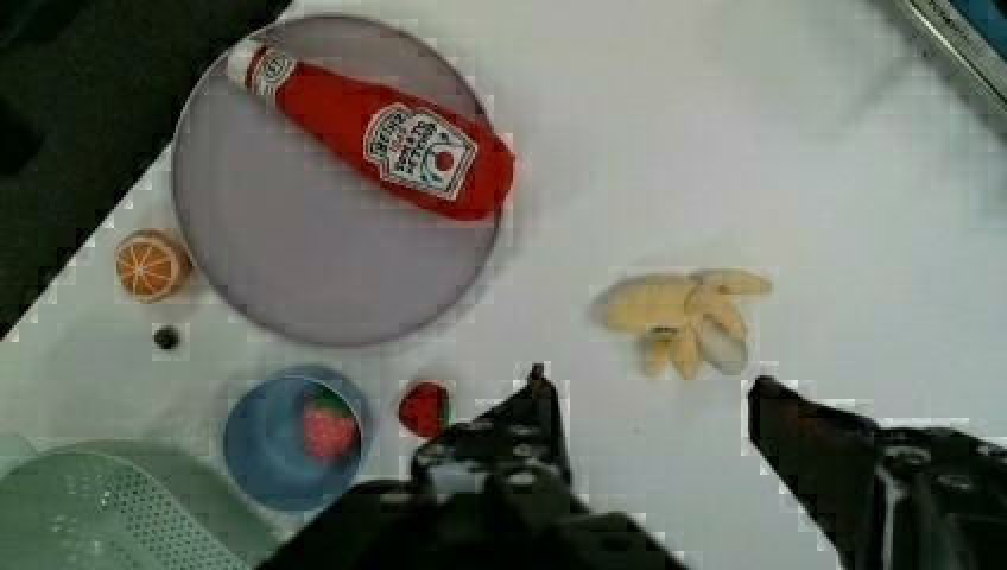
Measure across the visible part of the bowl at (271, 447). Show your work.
Physical span: about 11.0 cm
Edge pixels: (244, 493), (353, 384)
Span in the image = sqrt((353 - 244)^2 + (493 - 384)^2) = 154 px
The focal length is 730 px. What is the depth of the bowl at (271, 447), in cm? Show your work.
Depth = focal length * physical span / span in the image = 730 * 11.0 / 154 = 52.1 cm
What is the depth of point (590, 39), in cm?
59.1
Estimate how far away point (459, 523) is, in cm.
10.6
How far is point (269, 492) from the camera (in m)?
0.544
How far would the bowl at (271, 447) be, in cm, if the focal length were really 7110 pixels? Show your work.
Depth = focal length * physical span / span in the image = 7110 * 11.0 / 154 = 507.9 cm
